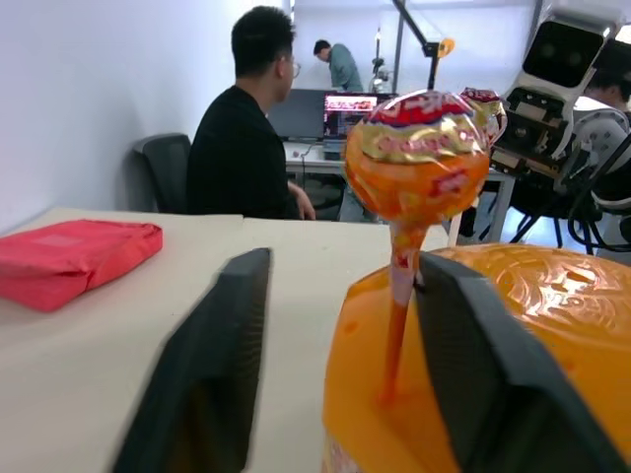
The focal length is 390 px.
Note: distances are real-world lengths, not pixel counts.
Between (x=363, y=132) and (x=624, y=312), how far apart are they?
0.296 ft

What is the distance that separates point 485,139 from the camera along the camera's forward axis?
87 millimetres

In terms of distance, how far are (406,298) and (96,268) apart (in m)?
0.476

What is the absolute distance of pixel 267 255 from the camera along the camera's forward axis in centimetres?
9.9

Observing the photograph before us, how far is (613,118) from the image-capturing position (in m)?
0.286

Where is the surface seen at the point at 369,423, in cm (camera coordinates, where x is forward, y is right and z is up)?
(10.2, 1.4, -4.9)

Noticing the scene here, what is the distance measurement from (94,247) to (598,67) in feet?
1.815

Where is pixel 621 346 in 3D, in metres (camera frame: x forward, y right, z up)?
(0.094, 0.075, -0.027)

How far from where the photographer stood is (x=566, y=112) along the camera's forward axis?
0.262 metres

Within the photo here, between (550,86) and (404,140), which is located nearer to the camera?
(404,140)

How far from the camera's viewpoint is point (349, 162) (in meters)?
0.095

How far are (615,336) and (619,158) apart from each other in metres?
0.267

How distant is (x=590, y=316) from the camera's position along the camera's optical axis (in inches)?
4.11

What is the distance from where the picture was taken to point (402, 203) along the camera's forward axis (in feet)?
0.282

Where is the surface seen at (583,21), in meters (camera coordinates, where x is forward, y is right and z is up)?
(0.228, 0.159, 0.129)

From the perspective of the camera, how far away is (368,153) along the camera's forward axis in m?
0.089

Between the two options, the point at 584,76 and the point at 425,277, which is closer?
the point at 425,277

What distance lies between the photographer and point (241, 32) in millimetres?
970

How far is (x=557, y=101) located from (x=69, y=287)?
0.515 metres

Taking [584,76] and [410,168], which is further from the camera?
[584,76]

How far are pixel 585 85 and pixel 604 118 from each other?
54 mm
